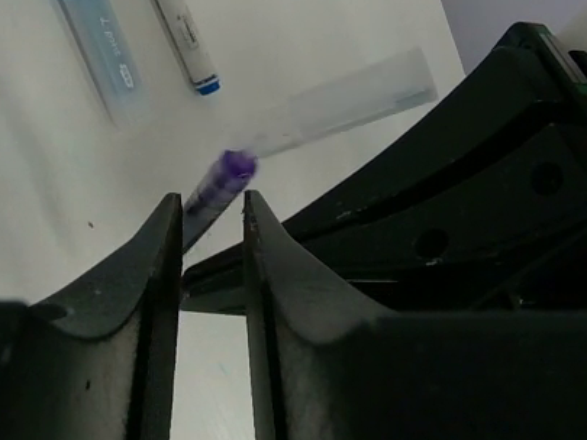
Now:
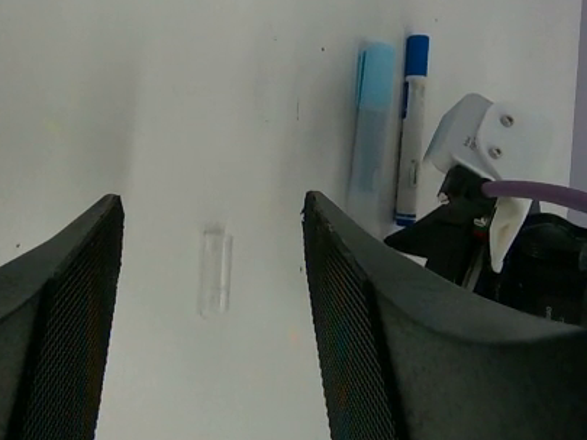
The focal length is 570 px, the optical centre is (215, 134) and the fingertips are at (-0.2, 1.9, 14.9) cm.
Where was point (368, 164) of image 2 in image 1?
[110, 63]
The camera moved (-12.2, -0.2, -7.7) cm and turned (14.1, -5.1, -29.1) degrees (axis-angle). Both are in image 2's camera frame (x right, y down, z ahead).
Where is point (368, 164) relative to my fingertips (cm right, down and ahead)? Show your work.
In image 1: (110, 63)
Lens distortion: small
With the camera's turn undone = (110, 63) rotated by (-14.1, 5.1, 29.1) degrees = (173, 169)
Parallax in x = 173 - 368 = -195 px
Pixels from centre = 173 - 215 = -42 px
Depth = (focal length × move right - pixels from centre × move ahead) / parallax = (570 × (-12.2) - (-42) × (-7.7)) / (-195) = (-6954 - 323.4) / (-195) = -7277.4 / (-195) = 37.3 cm
Right of the camera = (x - centre x) × depth / focal length = (368 - 215) × 37.3 / 570 = 10.0 cm
Down from the camera = (y - centre y) × depth / focal length = (164 - 134) × 37.3 / 570 = 2.0 cm
Offset = (right, down, depth) - fingertips = (10.0, 2.0, 37.3) - (-0.2, 1.9, 14.9) = (10.2, 0.1, 22.4) cm
Between the fingers? no
